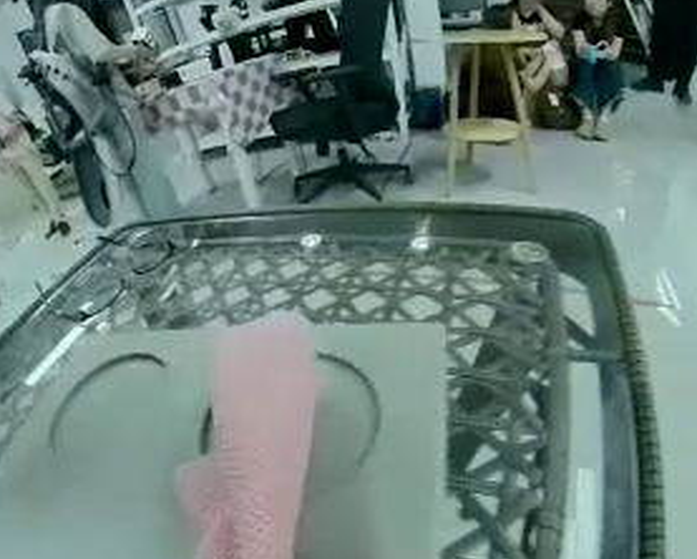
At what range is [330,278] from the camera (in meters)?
0.336

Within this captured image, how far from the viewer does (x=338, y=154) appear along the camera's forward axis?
1963 mm

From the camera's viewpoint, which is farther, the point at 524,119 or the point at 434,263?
the point at 524,119

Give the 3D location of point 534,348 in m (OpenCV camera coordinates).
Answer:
(0.125, 0.041, 0.246)

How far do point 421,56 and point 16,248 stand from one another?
153.89 inches

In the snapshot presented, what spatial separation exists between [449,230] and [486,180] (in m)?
1.824

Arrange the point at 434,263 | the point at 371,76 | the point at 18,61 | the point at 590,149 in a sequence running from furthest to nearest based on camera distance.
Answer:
the point at 18,61 > the point at 590,149 > the point at 371,76 > the point at 434,263

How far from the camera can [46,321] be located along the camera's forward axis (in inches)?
14.17

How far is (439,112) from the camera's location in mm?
2804

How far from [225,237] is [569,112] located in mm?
2916

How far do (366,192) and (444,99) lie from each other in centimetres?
116.8

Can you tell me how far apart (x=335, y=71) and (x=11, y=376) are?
1.490 m

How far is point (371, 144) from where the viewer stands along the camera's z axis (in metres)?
2.654

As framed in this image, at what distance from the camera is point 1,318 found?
1870 millimetres

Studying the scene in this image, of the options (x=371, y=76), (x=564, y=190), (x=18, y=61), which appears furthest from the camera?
(x=18, y=61)

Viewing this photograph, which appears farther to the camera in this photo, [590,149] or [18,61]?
[18,61]

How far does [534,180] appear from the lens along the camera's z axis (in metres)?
1.838

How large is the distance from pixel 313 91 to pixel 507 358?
2.089 metres

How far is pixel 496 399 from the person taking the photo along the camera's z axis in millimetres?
217

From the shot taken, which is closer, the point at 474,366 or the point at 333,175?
the point at 474,366

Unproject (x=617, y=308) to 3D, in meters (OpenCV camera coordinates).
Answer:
(0.204, 0.013, 0.269)

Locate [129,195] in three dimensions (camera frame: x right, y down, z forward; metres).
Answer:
(-1.050, -0.462, 1.711)

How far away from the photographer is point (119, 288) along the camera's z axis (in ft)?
1.271
